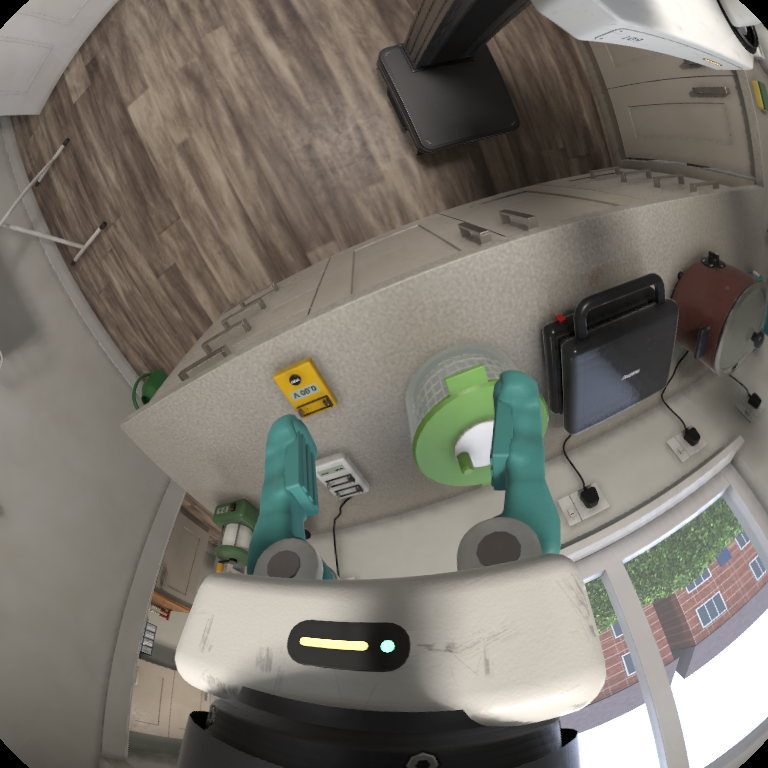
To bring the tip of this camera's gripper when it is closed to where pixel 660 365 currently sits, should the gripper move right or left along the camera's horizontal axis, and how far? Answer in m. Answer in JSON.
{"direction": "right", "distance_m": 0.568}

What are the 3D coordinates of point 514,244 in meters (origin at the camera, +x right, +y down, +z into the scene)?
(0.216, -0.231, 0.456)

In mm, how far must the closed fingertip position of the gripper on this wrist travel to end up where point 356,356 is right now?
443

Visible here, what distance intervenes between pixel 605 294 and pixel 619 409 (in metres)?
0.266

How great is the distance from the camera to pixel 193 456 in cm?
67.8

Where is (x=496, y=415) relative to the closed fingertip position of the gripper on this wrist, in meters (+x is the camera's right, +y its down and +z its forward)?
(0.029, -0.003, -0.028)

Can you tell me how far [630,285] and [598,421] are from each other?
0.283 meters

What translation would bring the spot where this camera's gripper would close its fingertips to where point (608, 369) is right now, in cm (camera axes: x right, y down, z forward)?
(39.9, -3.9, 34.7)

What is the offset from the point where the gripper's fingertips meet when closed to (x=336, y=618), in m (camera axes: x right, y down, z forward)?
(-0.013, 0.024, -0.083)

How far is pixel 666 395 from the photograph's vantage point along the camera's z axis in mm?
702

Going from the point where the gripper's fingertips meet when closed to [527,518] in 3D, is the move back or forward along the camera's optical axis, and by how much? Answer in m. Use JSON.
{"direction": "back", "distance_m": 0.060}

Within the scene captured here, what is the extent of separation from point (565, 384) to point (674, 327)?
0.279m

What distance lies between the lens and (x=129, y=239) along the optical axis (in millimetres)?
1091

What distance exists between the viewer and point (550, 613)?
31 millimetres

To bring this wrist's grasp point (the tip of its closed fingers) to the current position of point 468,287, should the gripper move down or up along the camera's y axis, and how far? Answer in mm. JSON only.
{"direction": "up", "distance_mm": 174}

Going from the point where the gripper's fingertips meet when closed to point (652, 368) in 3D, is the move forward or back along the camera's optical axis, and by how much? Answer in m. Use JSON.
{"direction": "forward", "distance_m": 0.356}

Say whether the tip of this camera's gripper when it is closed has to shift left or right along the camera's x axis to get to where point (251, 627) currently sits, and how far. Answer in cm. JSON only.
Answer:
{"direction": "left", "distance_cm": 2.8}

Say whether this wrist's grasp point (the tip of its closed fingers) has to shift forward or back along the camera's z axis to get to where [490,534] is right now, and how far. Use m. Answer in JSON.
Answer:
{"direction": "back", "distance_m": 0.063}

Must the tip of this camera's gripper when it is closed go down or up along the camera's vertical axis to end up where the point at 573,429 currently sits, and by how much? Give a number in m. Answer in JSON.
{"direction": "down", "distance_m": 0.079}

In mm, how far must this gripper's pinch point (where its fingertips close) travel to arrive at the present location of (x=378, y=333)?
425
